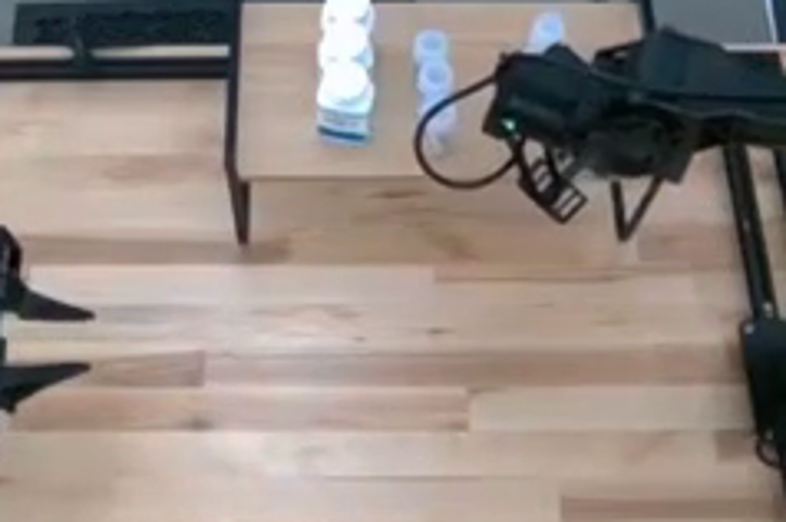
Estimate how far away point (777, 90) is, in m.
0.69
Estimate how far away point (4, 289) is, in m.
0.86
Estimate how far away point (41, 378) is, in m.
0.85
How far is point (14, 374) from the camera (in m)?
0.84
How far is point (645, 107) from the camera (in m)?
0.70
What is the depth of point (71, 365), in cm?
85.6
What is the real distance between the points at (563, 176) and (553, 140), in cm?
11.5
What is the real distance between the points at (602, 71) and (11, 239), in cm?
50.3
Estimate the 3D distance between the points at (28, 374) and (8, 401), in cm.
3.1
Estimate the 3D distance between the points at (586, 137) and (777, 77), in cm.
12.9
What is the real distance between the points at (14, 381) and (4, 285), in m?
0.08
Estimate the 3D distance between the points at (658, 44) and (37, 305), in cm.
52.5
